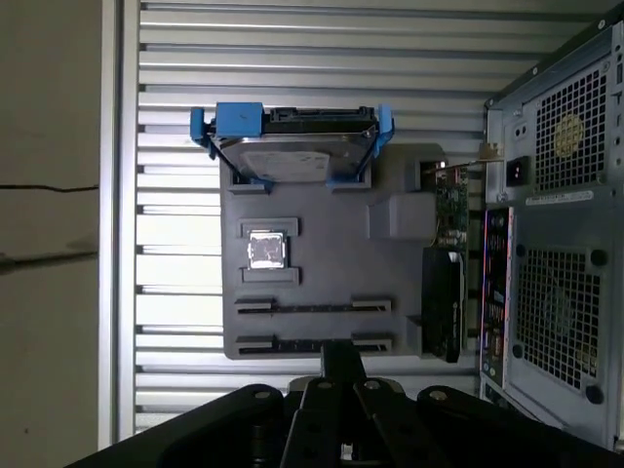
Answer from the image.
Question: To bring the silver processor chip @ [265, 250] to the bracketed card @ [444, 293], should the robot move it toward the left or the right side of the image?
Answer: right

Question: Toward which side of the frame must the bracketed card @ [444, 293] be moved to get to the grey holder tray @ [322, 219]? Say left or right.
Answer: left

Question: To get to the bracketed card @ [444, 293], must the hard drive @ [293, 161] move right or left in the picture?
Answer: right

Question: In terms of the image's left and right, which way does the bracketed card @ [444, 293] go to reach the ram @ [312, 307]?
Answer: left

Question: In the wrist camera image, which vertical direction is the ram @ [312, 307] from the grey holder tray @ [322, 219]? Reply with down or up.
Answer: down

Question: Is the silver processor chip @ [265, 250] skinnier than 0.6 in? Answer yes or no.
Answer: no

